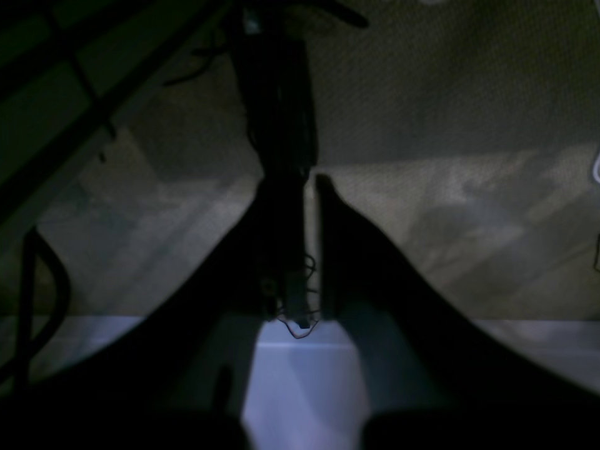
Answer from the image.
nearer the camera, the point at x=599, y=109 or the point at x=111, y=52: the point at x=111, y=52
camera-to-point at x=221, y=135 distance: 675 mm
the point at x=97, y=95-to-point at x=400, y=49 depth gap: 367 mm
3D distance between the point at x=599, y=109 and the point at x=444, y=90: 269 mm
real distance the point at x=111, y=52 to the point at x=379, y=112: 513 mm
